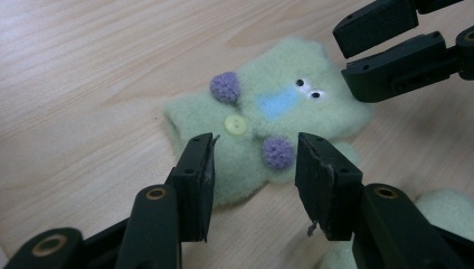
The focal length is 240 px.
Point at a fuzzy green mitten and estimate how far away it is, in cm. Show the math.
Location: (263, 122)
Endpoints: (239, 67), (295, 170)
Apparent span = √((295 − 239)² + (170 − 67)²) = 117 px
Physical span ≈ 6.0 cm
Depth = focal length × physical span ÷ apparent span = 240 × 6.0 ÷ 117 = 12.3 cm
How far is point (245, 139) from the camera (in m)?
0.117
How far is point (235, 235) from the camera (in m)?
0.114
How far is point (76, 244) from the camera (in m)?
0.054
